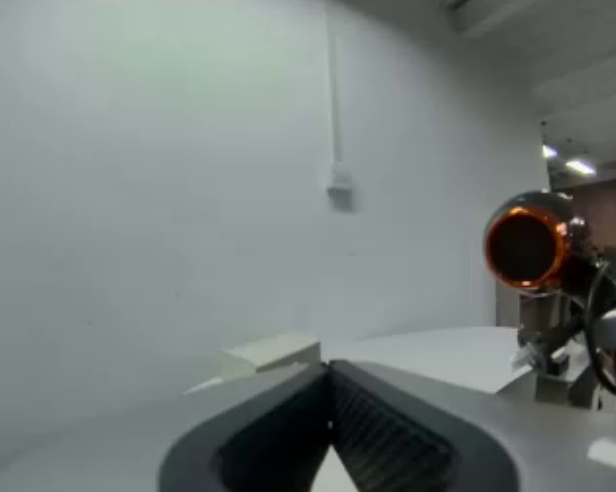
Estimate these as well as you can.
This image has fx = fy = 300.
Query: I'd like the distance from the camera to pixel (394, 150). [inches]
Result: about 42.6 in
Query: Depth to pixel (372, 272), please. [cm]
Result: about 101.0 cm
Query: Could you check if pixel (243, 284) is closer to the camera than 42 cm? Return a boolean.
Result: false
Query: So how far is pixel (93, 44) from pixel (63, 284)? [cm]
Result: about 68.9 cm
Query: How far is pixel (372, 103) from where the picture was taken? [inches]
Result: about 41.4 in
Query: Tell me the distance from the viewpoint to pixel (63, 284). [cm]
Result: about 62.8 cm
